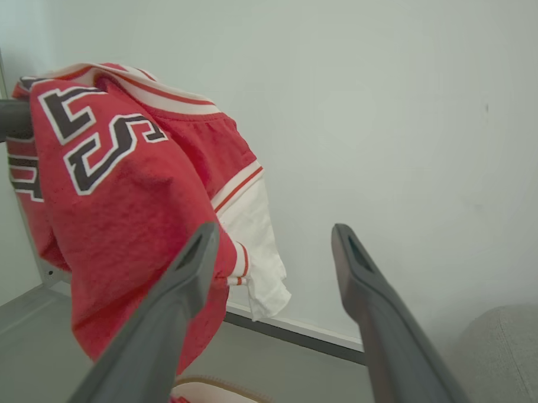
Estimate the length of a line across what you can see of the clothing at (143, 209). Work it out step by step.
Real size ~ 17.4 cm
Edge pixels: (37, 249), (260, 166)
Apparent size = sqrt((260 - 37)**2 + (249 - 166)**2) = 238 px
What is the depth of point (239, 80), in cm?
57.1
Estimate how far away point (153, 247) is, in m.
0.165
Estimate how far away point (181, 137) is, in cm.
20.7
